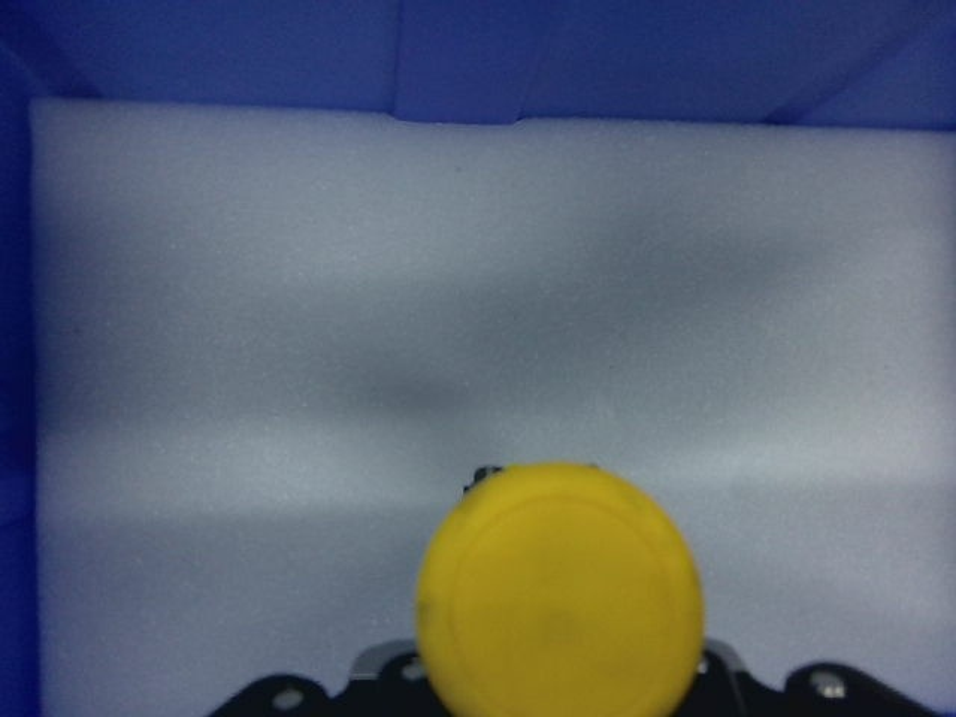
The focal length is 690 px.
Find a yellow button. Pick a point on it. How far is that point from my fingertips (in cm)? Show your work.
Where the fingertips would meet: at (532, 608), depth ≈ 16.0 cm
Yellow button: at (562, 601), depth ≈ 10.6 cm
Ahead = object depth - fingertip depth = 10.6 - 16.0 = -5.4 cm
Right of the fingertips ≈ 0.1 cm
Down from the fingertips ≈ -2.1 cm
Total distance = sqrt(ahead^2 + right^2 + down^2) = sqrt((-5.4)^2 + 0.1^2 + (-2.1)^2) = 5.8 cm
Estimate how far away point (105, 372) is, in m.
0.191
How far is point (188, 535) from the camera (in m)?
0.191
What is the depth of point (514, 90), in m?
0.188
